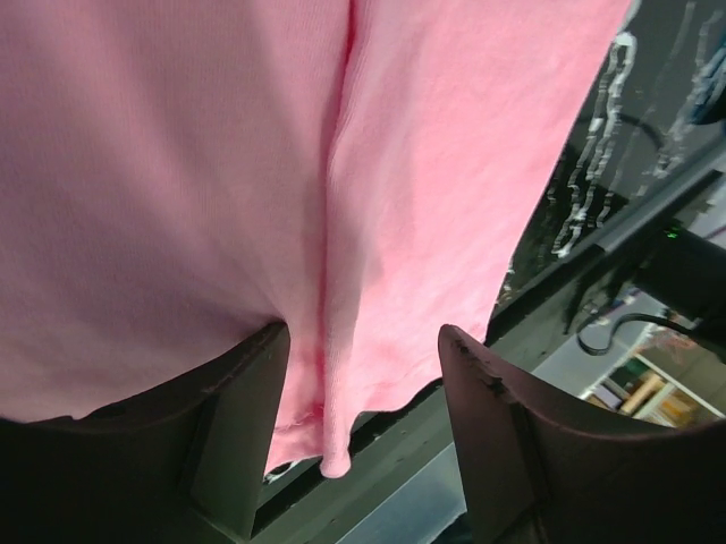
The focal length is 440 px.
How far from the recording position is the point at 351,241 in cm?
13.8

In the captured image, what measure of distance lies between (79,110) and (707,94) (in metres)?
0.342

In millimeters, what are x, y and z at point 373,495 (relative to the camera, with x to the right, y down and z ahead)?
(7, 166, 332)

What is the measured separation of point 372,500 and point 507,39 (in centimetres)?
32.2

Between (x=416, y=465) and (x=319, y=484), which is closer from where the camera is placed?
(x=319, y=484)

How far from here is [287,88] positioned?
10.1 cm

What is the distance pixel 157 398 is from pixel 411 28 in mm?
102

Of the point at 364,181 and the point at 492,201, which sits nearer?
the point at 364,181

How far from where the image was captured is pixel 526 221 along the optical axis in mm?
205

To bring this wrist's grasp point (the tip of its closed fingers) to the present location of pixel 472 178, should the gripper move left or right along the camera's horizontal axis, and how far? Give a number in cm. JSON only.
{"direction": "right", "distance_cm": 4.1}

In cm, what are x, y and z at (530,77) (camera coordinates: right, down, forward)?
(5.5, -6.6, 14.6)

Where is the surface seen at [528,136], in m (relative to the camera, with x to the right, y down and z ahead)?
(0.062, -0.053, 0.166)

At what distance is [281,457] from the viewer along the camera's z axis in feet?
0.640

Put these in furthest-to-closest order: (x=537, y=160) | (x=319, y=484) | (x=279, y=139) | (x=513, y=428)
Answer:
(x=319, y=484) → (x=537, y=160) → (x=279, y=139) → (x=513, y=428)

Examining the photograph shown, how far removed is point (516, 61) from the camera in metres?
0.138

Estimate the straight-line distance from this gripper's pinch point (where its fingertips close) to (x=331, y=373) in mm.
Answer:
29

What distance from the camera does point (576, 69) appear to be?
157 mm

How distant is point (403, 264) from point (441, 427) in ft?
0.686

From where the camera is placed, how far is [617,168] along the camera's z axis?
256mm

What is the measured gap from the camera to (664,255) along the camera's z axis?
1.175 ft

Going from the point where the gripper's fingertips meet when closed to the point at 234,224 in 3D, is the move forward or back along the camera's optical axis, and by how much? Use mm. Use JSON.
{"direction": "back", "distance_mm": 35}

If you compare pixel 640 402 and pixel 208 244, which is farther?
pixel 640 402

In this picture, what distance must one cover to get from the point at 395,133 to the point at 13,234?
0.093 metres

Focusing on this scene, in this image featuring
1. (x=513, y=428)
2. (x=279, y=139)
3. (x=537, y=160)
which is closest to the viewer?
(x=513, y=428)

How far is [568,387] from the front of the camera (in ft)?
2.002

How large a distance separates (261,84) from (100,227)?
4.7 cm

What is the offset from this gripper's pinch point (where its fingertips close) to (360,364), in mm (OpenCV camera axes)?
(0, 19, 41)
